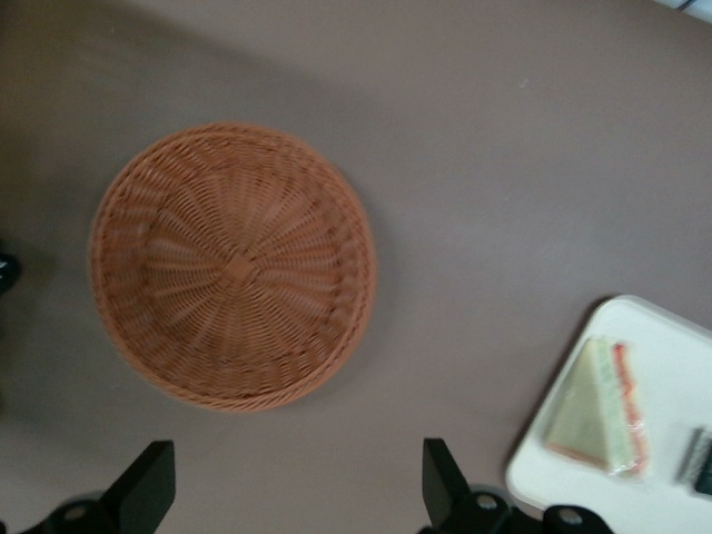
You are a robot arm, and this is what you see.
Input: Is the tray at (658, 333) at less than 100 centimeters from the camera?
Output: yes
Input: Let me check the distance from the surface at (386, 389) to the basket at (231, 265). Roughly is fine.
Output: I'd say 23 centimeters.
Input: Work out how far the sandwich at (602, 409) is from the camera's viewpoint. Roughly is fine.
Output: 49 centimeters or so.
Input: Report the depth value at the basket at (231, 265). Roughly is fine.
Output: Approximately 48 centimeters.
